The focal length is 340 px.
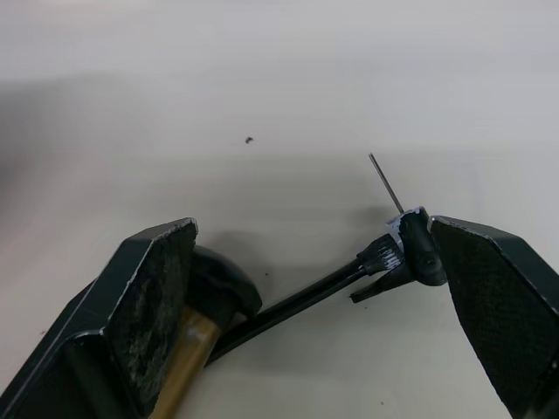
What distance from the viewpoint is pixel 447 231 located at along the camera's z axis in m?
0.092

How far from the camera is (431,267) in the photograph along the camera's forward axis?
0.108 metres

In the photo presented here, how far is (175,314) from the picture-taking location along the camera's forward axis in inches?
3.15

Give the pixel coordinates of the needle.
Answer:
[384, 182]

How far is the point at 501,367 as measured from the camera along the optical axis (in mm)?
70

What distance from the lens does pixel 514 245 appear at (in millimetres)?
71

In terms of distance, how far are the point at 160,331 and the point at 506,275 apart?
7.2 centimetres

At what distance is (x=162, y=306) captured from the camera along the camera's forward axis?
7.4cm

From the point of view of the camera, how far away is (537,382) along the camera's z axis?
0.199 ft

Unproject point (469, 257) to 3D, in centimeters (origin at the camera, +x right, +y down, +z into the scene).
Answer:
(4.5, 1.2, 8.0)

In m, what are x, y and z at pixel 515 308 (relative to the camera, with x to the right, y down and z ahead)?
(0.046, 0.020, 0.065)

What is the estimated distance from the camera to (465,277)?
82 mm

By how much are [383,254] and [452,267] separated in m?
0.036

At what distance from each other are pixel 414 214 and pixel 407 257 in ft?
0.050

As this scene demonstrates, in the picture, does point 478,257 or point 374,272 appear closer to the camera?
point 478,257

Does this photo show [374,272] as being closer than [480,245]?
No
